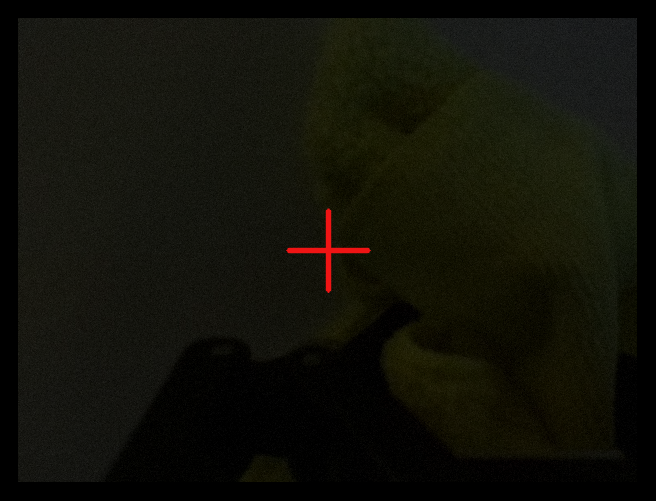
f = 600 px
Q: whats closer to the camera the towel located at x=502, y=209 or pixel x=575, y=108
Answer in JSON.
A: {"estimate": "towel located at x=502, y=209"}
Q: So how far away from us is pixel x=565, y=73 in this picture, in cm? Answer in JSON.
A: {"estimate_cm": 14.8}
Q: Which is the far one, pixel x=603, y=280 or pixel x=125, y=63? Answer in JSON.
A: {"estimate": "pixel x=125, y=63"}
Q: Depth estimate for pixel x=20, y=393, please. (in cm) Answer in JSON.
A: {"estimate_cm": 17.0}
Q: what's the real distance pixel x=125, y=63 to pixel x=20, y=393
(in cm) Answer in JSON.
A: {"estimate_cm": 9.6}
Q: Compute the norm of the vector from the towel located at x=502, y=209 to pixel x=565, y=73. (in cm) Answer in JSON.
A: {"estimate_cm": 5.7}
